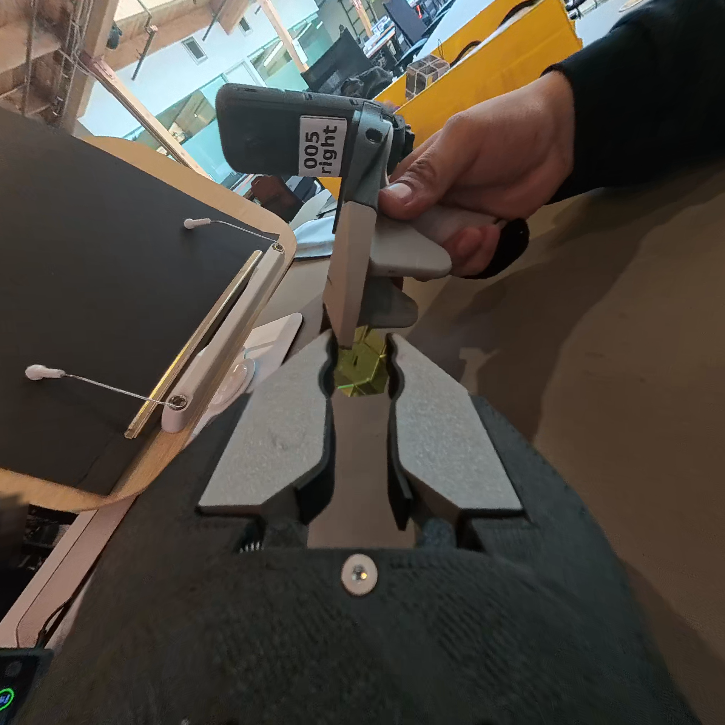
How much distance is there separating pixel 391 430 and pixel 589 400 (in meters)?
0.125

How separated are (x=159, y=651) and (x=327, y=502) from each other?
4.1cm

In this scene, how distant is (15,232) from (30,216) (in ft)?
0.070

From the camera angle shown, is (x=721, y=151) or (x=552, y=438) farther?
(x=721, y=151)

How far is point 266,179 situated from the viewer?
2.476 metres

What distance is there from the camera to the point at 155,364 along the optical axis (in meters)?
0.234

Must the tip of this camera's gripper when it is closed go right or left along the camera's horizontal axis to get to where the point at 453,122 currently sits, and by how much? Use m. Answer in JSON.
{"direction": "right", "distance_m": 0.048}

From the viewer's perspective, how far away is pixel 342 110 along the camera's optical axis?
19.0cm

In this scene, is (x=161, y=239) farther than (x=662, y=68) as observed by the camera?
Yes

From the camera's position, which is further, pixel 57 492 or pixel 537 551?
pixel 57 492

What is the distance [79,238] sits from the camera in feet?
0.848

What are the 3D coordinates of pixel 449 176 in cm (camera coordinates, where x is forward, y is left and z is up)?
(15.9, -4.5, 9.7)

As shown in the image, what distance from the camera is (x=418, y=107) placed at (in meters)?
0.313

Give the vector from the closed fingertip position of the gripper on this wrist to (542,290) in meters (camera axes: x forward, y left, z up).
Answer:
(0.054, -0.123, 0.034)

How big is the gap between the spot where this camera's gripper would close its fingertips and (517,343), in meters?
0.107

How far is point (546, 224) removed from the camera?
0.797 ft

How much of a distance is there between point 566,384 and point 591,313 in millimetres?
50

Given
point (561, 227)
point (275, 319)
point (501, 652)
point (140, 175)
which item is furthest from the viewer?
point (275, 319)

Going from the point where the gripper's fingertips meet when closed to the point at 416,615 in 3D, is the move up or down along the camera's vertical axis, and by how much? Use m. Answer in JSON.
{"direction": "down", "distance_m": 0.052}

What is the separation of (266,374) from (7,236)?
9.21 inches

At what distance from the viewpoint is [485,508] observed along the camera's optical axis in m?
0.063

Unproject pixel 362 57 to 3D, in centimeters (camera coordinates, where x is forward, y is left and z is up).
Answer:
(188.0, 0.1, 188.2)

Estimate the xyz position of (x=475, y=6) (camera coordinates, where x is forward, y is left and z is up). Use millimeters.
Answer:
(1355, -505, 1583)

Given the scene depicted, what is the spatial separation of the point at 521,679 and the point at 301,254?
0.584 meters

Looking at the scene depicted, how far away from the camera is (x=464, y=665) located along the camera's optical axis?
41 millimetres

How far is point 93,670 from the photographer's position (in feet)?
0.134

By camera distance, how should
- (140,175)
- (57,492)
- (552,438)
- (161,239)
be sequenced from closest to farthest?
(552,438), (57,492), (161,239), (140,175)
